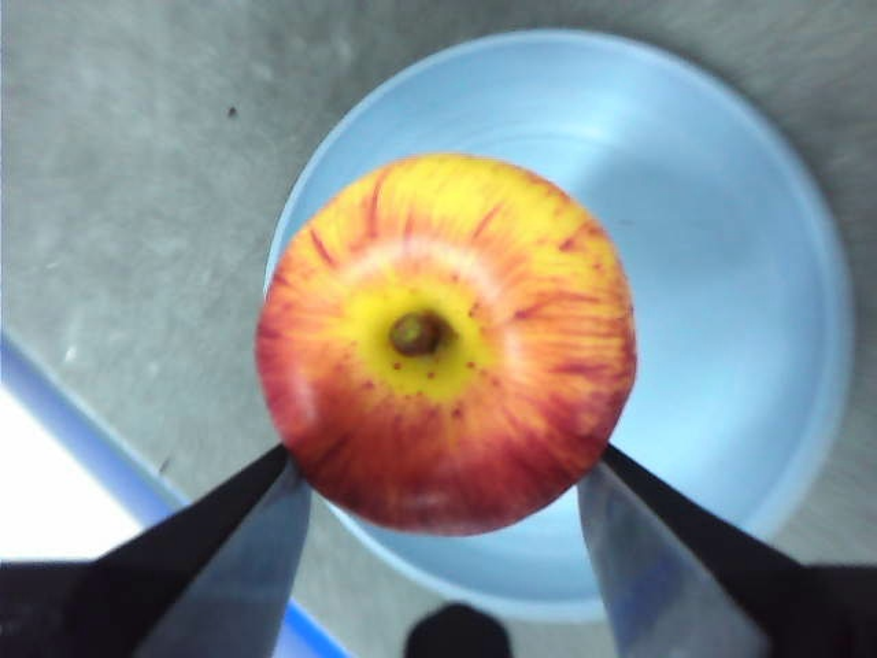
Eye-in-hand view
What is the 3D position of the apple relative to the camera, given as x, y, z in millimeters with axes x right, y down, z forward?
[-1, 4, 100]
